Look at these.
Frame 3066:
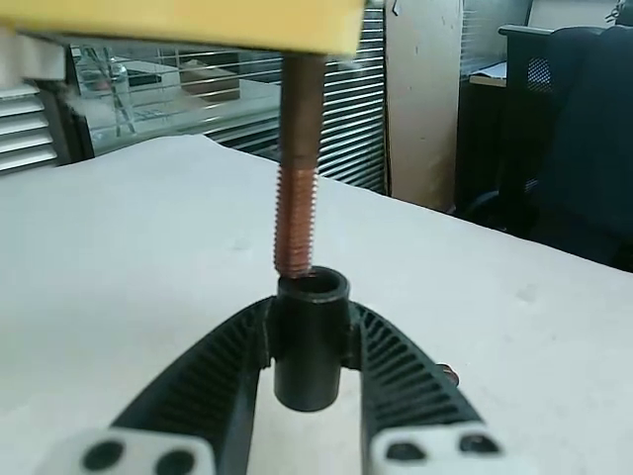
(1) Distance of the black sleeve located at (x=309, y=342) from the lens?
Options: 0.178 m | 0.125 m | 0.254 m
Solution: 0.125 m
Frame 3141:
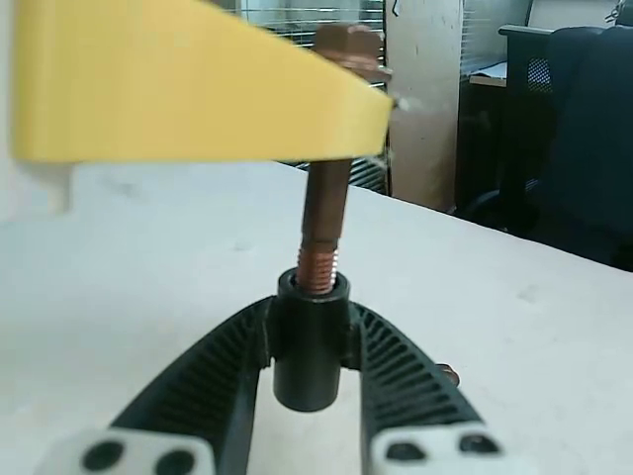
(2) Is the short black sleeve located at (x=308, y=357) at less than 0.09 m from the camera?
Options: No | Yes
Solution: No
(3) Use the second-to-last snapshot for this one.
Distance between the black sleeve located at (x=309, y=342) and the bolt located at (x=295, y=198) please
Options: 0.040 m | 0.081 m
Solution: 0.040 m
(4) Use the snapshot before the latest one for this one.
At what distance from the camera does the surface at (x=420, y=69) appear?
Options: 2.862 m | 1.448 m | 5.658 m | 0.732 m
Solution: 1.448 m
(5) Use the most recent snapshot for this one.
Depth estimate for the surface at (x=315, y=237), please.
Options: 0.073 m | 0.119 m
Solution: 0.119 m
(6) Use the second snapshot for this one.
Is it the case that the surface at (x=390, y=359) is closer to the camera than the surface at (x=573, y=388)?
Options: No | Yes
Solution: Yes
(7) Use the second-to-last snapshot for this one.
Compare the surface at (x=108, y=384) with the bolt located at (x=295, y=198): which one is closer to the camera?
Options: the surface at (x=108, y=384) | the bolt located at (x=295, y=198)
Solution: the bolt located at (x=295, y=198)
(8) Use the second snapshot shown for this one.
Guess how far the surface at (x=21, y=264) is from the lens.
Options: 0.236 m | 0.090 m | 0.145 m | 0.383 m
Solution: 0.383 m
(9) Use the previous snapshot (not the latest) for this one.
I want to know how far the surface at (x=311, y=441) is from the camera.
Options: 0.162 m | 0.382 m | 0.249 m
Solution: 0.249 m
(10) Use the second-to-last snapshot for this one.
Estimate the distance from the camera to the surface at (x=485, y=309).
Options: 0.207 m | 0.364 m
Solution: 0.364 m
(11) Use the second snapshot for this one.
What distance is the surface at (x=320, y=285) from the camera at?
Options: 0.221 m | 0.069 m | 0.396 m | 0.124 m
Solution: 0.124 m
